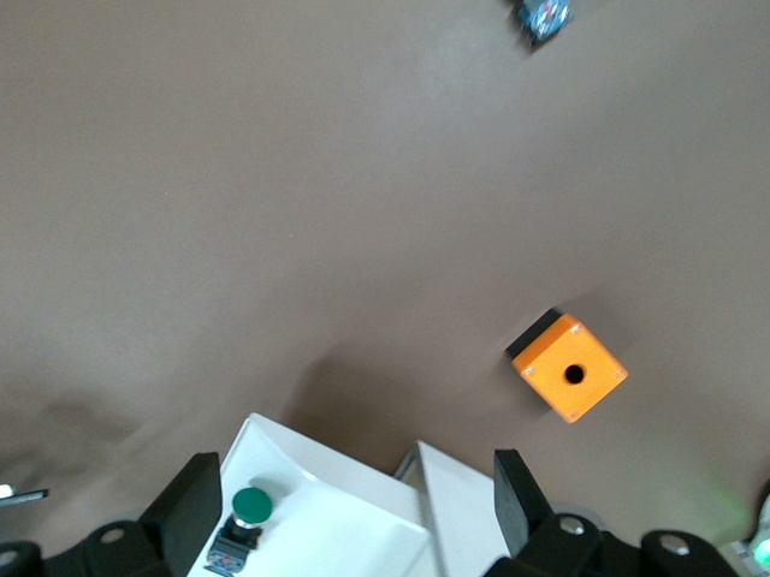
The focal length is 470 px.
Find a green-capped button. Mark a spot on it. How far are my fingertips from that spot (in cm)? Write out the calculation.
Where the fingertips would meet: pixel (357, 459), depth ≈ 16.4 cm
Green-capped button: pixel (253, 505), depth ≈ 42.1 cm
Ahead = object depth − fingertip depth = 42.1 − 16.4 = 25.7 cm
Right of the fingertips ≈ -11.2 cm
Down from the fingertips ≈ 13.6 cm
Total distance = √(ahead² + right² + down²) = √(25.7² + (-11.2)² + 13.6²) = 31.2 cm
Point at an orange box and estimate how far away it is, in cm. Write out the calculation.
Location: (562, 361)
Edge pixels: (530, 326), (599, 400)
Apparent size = √((599 − 530)² + (400 − 326)²) = 101 px
True size ≈ 9.9 cm
Depth = focal length × true size / apparent size = 470 × 9.9 / 101 = 46.1 cm
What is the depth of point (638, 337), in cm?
50.5
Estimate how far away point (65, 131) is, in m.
0.445
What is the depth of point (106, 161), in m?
0.452
